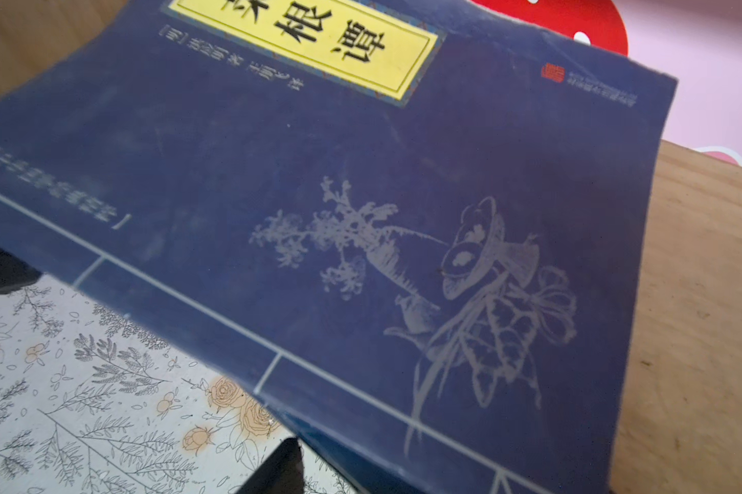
Do I correct left or right to get aligned with the navy cover at pixel x=361, y=237?
Left
Camera-to-navy cover at pixel x=361, y=237 range? Report lengths in centimeters.
9.2 centimeters
Does the hand have to go higher or lower in its camera image to point at the navy cover at pixel x=361, y=237?
Up
